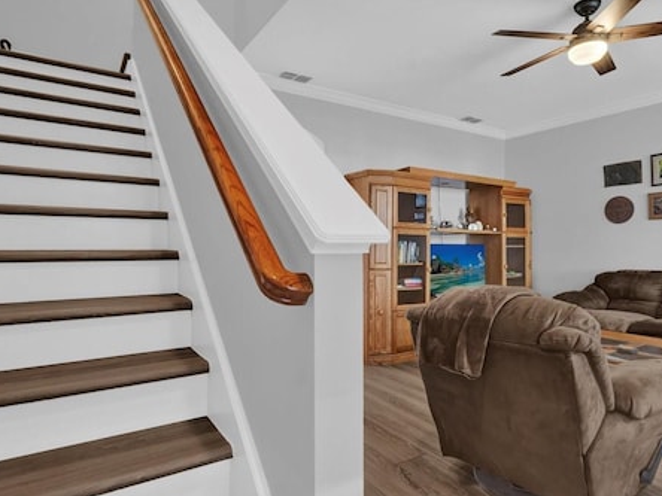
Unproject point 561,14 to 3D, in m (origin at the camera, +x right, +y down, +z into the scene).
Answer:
(1.74, -1.76, 3.31)

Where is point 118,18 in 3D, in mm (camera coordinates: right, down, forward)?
(-2206, -2396, 4799)

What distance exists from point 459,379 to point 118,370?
4.68ft

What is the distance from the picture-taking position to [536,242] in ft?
20.4

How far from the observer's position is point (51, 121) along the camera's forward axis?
2.44 meters

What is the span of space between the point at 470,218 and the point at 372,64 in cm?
261

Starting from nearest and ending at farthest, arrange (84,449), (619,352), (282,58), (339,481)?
(339,481)
(84,449)
(619,352)
(282,58)

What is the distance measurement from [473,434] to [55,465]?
166cm

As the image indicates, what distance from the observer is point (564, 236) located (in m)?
5.87

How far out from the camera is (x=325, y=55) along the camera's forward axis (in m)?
4.13

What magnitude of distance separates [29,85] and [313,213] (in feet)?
9.07

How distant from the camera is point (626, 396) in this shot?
1701 millimetres

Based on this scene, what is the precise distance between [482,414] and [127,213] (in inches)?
71.1

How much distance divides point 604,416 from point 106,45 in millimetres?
5304

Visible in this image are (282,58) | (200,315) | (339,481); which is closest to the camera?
(339,481)

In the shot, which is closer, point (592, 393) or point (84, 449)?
point (84, 449)

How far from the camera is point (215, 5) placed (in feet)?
14.9

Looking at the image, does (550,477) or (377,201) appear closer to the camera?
(550,477)

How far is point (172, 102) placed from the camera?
7.17ft

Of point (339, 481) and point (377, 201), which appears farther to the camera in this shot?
point (377, 201)

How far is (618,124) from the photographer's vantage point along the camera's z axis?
17.4 ft

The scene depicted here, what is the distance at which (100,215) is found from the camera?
196 cm

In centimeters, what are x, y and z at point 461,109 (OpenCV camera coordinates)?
(163, -172, 553)
